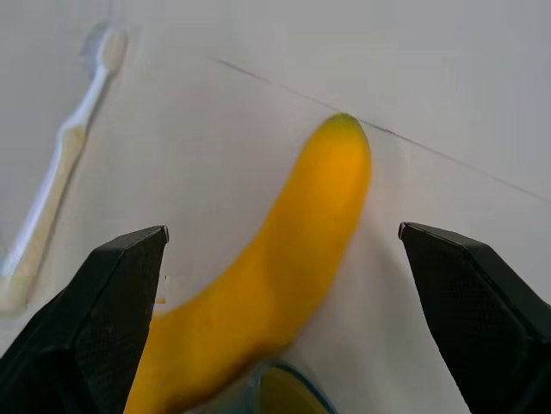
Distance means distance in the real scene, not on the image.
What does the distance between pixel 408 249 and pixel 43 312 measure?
0.09 m

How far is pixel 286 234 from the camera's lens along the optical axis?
122mm

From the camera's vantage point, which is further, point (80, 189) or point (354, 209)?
point (80, 189)

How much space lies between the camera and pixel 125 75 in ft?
0.76

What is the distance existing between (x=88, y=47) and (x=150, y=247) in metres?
0.21

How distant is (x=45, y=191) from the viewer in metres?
0.21

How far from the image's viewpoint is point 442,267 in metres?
0.08

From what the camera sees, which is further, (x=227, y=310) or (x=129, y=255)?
(x=227, y=310)

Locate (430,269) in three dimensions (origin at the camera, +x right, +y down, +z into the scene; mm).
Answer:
(41, 16, 86)

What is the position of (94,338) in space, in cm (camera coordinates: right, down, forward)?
(-3.1, 2.4, 6.0)

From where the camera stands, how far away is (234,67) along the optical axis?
197 millimetres

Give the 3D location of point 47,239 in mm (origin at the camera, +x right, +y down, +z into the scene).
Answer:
(-132, 20, 203)

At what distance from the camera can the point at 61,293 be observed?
64 mm

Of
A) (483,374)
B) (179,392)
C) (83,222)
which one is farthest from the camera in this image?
(83,222)

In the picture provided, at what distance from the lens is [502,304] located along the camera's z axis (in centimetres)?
6.1

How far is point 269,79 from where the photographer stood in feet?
0.60

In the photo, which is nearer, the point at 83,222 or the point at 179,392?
the point at 179,392

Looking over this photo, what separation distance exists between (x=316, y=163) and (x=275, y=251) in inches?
1.38

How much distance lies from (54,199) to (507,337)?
227mm

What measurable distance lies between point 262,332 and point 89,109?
185mm

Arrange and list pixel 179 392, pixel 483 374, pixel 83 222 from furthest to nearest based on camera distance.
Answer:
pixel 83 222
pixel 179 392
pixel 483 374

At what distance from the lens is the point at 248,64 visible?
0.19 metres

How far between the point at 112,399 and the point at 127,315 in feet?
0.05
